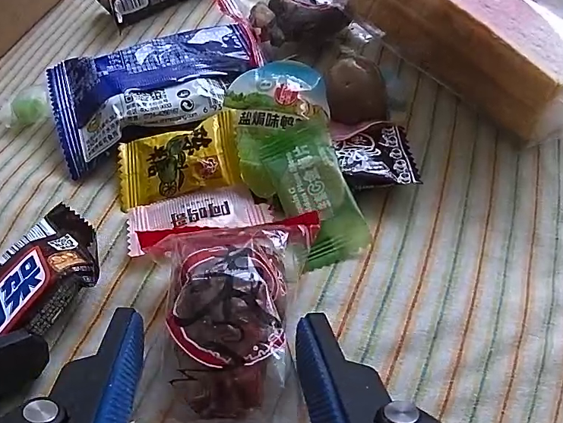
(1) Is there more horizontal room between the blue packet at [163, 81] and the right edge of the photo than between it and the left edge?
Solution: Yes
(2) If a hook dragged the blue packet at [163, 81] horizontally until it lined up with the picture's centre, would it move right or left?
Solution: Right
(3) If this image loads line by line from the bottom up, which of the yellow candy at [167, 164] or the blue packet at [163, 81] appears on screen first?
Solution: The yellow candy
(4) Looking from the bottom of the picture upward, is the blue packet at [163, 81] seen later than the yellow candy at [167, 164]?
Solution: Yes
(5) If the yellow candy at [167, 164] were pushed sideways toward the image's middle, would it go right or left?
Solution: Right
